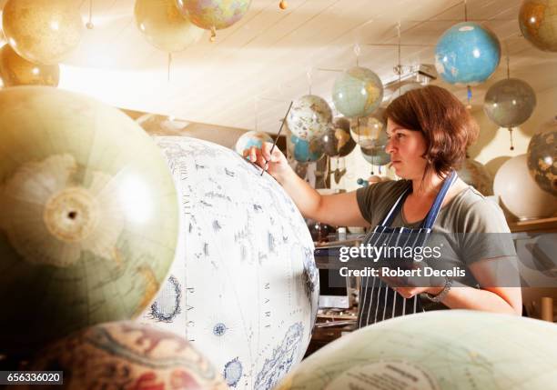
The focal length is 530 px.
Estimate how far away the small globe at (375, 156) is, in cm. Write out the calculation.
Edges: (363, 157), (389, 156)
Actual size ~ 22.3 cm
Apparent size = sqrt((389 - 363)**2 + (157 - 156)**2) = 26 px
Depth = focal length * actual size / apparent size = 530 * 22.3 / 26 = 454.6 cm
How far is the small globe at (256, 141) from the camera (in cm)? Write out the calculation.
Edges: (234, 149), (270, 135)
Actual size ~ 33.4 cm
Apparent size = sqrt((270 - 234)**2 + (149 - 135)**2) = 39 px
Depth = focal length * actual size / apparent size = 530 * 33.4 / 39 = 453.9 cm
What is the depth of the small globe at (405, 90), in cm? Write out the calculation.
Edges: (389, 101), (422, 85)
Actual size ~ 25.4 cm
Apparent size = sqrt((422 - 389)**2 + (101 - 85)**2) = 37 px
Depth = focal length * actual size / apparent size = 530 * 25.4 / 37 = 363.8 cm
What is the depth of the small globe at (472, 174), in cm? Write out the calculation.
Edges: (457, 169), (493, 194)
Actual size ~ 34.7 cm
Apparent size = sqrt((493 - 457)**2 + (194 - 169)**2) = 44 px
Depth = focal length * actual size / apparent size = 530 * 34.7 / 44 = 418.0 cm
